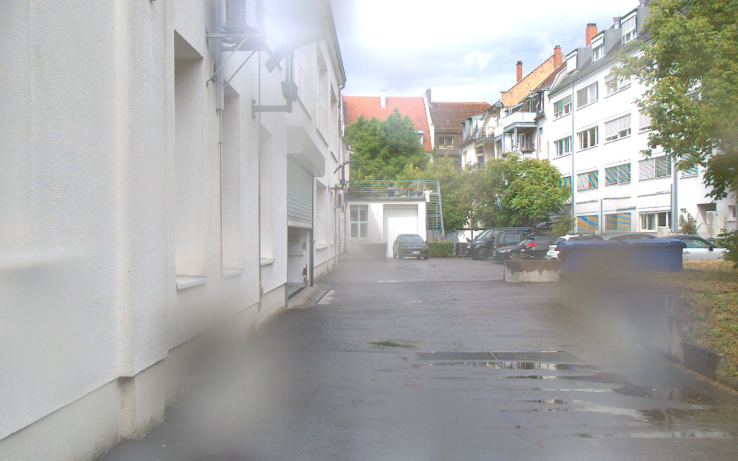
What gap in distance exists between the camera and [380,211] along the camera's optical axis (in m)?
51.8

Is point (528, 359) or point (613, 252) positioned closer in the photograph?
point (528, 359)

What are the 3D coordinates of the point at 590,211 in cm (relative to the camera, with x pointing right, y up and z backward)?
(1632, 135, -5479)

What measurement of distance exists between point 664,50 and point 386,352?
621 centimetres

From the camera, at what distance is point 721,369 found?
26.9 ft

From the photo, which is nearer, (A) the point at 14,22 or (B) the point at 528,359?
(A) the point at 14,22

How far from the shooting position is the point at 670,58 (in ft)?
37.8

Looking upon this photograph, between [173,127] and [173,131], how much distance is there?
0.20ft

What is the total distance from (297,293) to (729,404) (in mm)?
13431

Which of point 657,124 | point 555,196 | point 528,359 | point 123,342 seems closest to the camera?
point 123,342

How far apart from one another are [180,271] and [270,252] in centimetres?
599

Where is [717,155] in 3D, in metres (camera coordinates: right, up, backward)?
(5.72, 1.17, -12.22)

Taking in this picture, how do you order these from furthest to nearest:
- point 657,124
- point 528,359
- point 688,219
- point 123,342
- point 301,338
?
point 688,219 → point 657,124 → point 301,338 → point 528,359 → point 123,342

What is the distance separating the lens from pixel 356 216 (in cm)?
5212

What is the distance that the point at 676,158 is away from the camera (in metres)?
13.6

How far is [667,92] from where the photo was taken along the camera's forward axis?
35.7 feet

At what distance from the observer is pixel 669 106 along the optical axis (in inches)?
422

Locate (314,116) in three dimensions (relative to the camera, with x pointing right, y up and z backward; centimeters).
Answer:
(-167, 336, -2274)

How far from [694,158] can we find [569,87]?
1915 inches

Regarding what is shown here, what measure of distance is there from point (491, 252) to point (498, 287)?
23.5 m

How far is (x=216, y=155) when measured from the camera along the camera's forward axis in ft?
27.6

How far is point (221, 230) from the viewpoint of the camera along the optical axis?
28.0 feet
